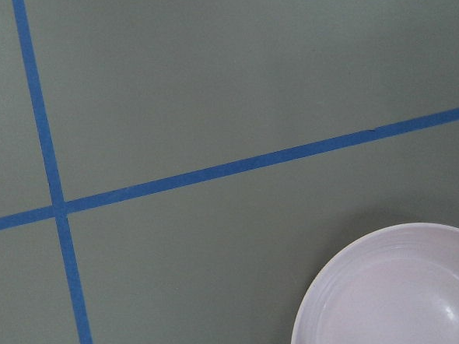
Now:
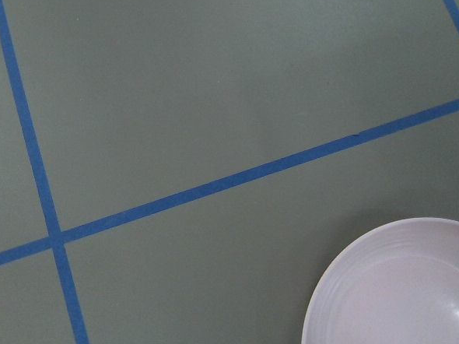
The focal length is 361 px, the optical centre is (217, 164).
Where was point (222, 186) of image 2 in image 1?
[229, 171]
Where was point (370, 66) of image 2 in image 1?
[396, 58]
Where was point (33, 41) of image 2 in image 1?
[45, 1]
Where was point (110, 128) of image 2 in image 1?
[120, 101]
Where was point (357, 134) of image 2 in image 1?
[373, 129]
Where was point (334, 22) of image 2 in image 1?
[364, 8]
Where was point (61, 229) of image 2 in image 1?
[65, 200]
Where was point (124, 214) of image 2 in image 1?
[128, 190]
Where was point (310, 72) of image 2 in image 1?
[332, 60]
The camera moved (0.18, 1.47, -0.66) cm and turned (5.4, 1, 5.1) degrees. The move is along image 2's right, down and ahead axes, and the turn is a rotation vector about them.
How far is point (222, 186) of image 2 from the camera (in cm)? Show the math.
In image 1: (229, 171)
Lens distortion: small
Without the rotation = (229, 171) rotated by (-5.4, -1, -5.1) degrees = (225, 204)
Disparity in y = 204 - 186 = 18 px
Pixels from centre = 204 - 164 = 40 px
Depth = (focal length * move down - pixels from centre * move ahead) / disparity = (361 * 1.47 - 40 * (-0.66)) / 18 = (530.67 - (-26.4)) / 18 = 557.07 / 18 = 30.9 cm
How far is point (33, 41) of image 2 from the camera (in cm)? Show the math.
In image 1: (45, 1)
Lens distortion: small
Without the rotation = (45, 1) rotated by (-5.4, -1, -5.1) degrees = (31, 55)
Disparity in y = 55 - 41 = 14 px
Pixels from centre = 55 - 164 = -109 px
Depth = (focal length * move down - pixels from centre * move ahead) / disparity = (361 * 1.47 - (-109) * (-0.66)) / 14 = (530.67 - 71.94) / 14 = 458.73 / 14 = 32.8 cm
